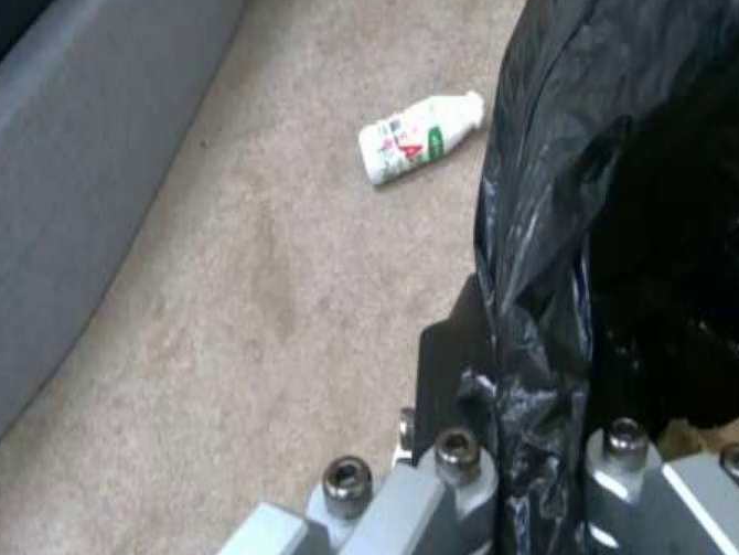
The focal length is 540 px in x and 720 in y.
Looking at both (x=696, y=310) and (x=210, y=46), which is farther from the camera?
(x=210, y=46)

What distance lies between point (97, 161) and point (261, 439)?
299mm

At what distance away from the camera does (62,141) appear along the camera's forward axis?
57.4cm

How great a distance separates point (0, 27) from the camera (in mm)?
543

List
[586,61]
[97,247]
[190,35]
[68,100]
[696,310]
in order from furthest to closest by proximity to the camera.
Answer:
[190,35] → [97,247] → [68,100] → [696,310] → [586,61]

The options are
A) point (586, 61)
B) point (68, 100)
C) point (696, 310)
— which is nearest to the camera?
point (586, 61)

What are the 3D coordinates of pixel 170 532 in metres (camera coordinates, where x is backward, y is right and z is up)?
(-0.492, -0.176, -0.171)

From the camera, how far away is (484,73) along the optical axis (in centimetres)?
69.9

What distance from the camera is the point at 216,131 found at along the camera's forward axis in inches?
30.06

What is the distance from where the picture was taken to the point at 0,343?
556 millimetres

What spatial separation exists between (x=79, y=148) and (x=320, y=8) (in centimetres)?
40.4

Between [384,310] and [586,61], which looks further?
[384,310]

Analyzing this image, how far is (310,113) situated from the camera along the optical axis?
74.0 centimetres

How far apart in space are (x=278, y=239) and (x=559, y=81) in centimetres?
54.5

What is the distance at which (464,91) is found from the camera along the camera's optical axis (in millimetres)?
691

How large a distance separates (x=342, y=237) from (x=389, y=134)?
0.101 metres

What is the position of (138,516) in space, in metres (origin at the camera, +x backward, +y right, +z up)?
(-0.507, -0.209, -0.165)

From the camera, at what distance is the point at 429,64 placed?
73.5cm

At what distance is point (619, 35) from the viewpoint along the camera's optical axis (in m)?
0.103

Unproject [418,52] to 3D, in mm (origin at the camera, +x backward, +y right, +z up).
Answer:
(-754, 70, 231)

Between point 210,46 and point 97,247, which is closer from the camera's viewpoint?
point 97,247

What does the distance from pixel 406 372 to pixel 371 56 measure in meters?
0.394

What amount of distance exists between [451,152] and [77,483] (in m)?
0.469
